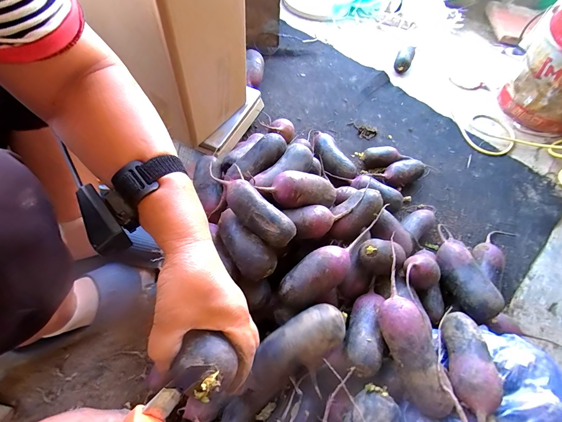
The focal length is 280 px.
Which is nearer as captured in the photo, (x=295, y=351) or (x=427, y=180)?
(x=295, y=351)

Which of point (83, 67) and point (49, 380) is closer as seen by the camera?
point (83, 67)

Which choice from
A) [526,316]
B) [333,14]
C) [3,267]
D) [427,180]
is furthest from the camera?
[333,14]

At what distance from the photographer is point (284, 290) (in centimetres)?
45.7

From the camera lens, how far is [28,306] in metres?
0.219

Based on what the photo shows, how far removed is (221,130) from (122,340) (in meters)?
0.493

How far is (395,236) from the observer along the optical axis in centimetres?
56.2

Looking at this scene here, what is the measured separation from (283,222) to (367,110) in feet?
2.315

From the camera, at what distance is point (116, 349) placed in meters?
0.520

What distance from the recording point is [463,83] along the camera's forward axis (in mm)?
1153

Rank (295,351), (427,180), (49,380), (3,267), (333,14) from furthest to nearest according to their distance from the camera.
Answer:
(333,14)
(427,180)
(49,380)
(295,351)
(3,267)

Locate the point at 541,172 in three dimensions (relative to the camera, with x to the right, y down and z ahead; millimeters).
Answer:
(768, -112, 826)

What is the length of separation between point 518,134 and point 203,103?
1010 millimetres

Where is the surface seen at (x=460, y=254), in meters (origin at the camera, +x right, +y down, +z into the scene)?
(0.350, 0.084, 0.545)

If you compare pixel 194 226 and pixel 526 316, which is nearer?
pixel 194 226

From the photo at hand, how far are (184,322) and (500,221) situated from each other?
815 mm

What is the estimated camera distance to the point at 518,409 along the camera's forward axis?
0.364 m

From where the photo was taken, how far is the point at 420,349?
1.245ft

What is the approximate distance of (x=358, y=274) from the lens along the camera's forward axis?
1.686 feet

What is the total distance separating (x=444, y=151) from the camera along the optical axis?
0.871m

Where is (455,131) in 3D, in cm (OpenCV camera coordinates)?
(58.2, -26.4, 93.4)

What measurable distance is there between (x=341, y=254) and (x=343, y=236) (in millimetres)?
78

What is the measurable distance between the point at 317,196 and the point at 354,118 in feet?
1.773
